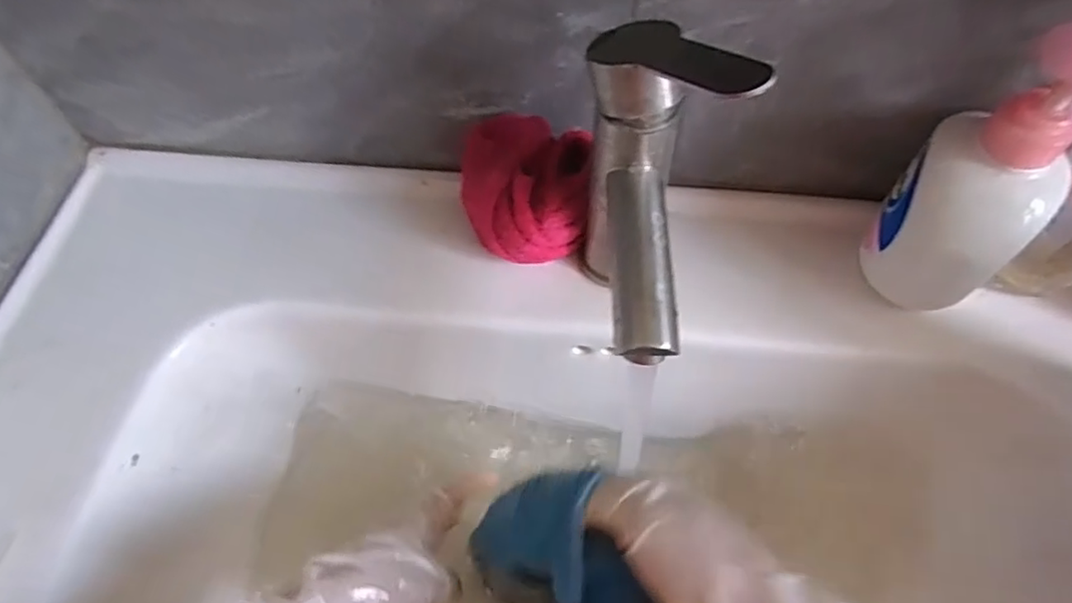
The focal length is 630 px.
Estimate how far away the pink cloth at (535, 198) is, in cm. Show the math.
Opposite edges: (526, 115), (526, 264)
Actual span ≈ 9.6 cm
Span in pixels = 264 − 115 = 149 px
Distance from the camera = focal length × actual span / span in pixels = 630 × 9.6 / 149 = 40.6 cm
